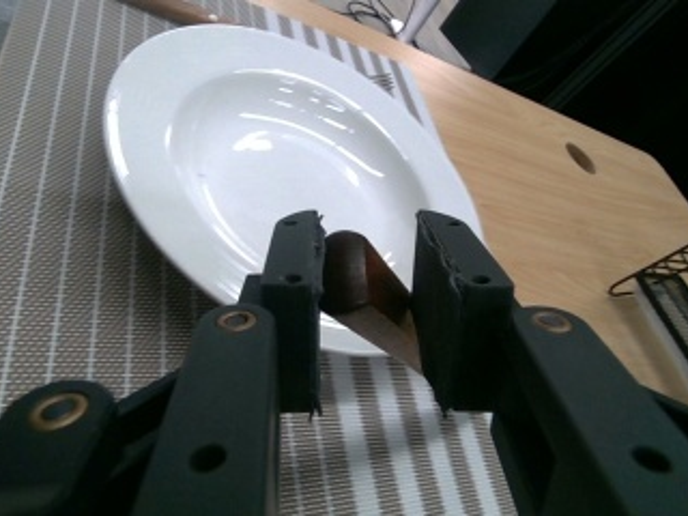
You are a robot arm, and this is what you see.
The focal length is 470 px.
What's the range from the camera to the spot at pixel (611, 183)? Use m.
Roughly 0.551m from the viewpoint.
Say how far the plate seen at (237, 138) is from the spot at pixel (611, 183). Use m.
Looks like 0.475m.
From the camera's point of view, is the spot at pixel (37, 297) or the spot at pixel (400, 424) farther away?
That would be the spot at pixel (400, 424).
Checking: how far is the plate seen at (237, 138) from my camera right now? Use m.
The depth is 0.259m.
Could you tell me how far apart the spot at pixel (37, 297) and the spot at pixel (400, 424) really are? Use m.
approx 0.162m
What's the distance to the spot at pixel (443, 123) from the camera position? Use m.
The camera is 0.417m from the spot at pixel (443, 123).
How long would a straight line from the spot at pixel (20, 74) to the spot at pixel (443, 123) be? Use m.
0.315m or so.
